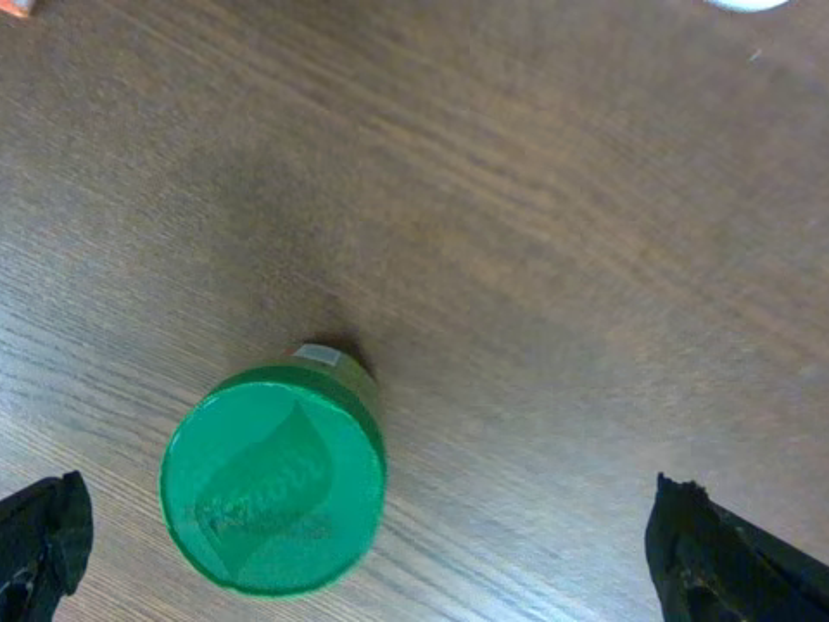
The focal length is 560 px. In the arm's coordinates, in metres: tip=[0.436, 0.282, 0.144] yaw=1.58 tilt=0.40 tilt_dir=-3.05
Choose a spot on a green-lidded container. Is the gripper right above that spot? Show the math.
Green-lidded container: pixel (273, 469)
Going straight down, the gripper lands at: (362, 426)
Offset right in the picture ≈ -0.025 m
Offset up in the picture ≈ -0.013 m
Picture right, in the arm's axes = (cos(yaw), sin(yaw)) = (cos(1.58), sin(1.58)) = (-0.009, 1.000)
Picture up, in the arm's axes = (-sin(yaw), cos(yaw)) = (-1.000, -0.009)
Move = offset right × picture right + offset up × picture up = -0.025 × (-0.009, 1.000) + (-0.013) × (-1.000, -0.009) = (0.013, -0.025) m
Target = tip + move = (0.436, 0.282) + (0.013, -0.025) = (0.449, 0.257) m
Distance to move = √(0.013² + (-0.025)²) = 0.028 m
Lined up (within 0.02 m)? 0.028 ≥ 0.02, so no
